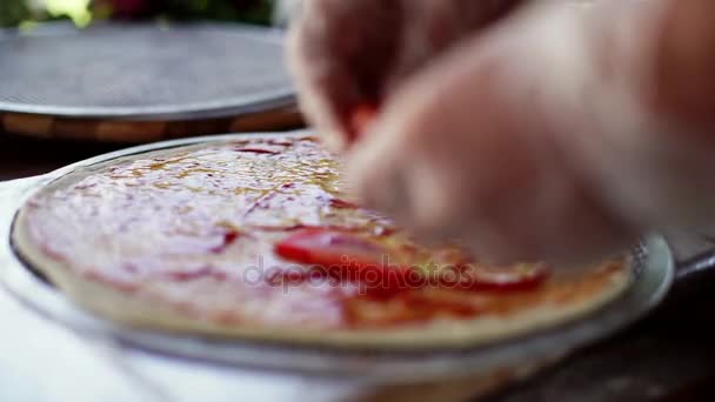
**Question:** Length of the pizza (longest side)?
**Answer:** 29.0 centimeters

